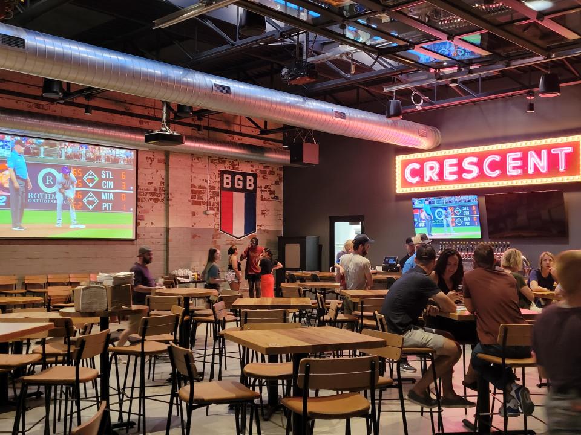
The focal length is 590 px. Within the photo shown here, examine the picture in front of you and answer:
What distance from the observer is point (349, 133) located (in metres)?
10.9

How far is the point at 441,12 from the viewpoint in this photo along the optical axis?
21.2 feet

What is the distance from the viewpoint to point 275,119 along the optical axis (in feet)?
32.0

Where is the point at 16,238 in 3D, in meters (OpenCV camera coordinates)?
(-5.22, 0.40, 11.12)

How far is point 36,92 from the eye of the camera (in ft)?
37.5

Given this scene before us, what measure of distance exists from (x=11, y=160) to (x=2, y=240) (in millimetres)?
1519

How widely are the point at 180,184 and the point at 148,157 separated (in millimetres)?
1007

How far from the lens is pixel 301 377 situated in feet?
10.7

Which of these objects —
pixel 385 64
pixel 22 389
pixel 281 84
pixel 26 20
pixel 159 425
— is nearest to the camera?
pixel 22 389

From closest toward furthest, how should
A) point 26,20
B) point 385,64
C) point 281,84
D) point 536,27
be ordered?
point 536,27 → point 26,20 → point 385,64 → point 281,84

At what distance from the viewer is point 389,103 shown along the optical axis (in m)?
10.0

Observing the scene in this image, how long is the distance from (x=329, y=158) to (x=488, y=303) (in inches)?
421

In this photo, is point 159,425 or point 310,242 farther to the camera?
point 310,242

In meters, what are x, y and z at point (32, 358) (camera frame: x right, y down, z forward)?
(-1.97, 1.08, 4.48)

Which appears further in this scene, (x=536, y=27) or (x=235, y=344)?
(x=235, y=344)

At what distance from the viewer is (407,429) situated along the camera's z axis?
4.61 meters

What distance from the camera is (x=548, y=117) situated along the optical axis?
11.1 m

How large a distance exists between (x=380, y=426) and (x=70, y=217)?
9.06 meters

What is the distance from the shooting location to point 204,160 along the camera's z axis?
14.3 m

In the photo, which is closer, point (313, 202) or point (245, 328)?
point (245, 328)

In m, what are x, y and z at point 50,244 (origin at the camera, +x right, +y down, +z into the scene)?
(-4.77, 0.55, 11.62)

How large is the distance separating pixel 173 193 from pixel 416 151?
5.62 meters

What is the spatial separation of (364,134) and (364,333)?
7248 mm
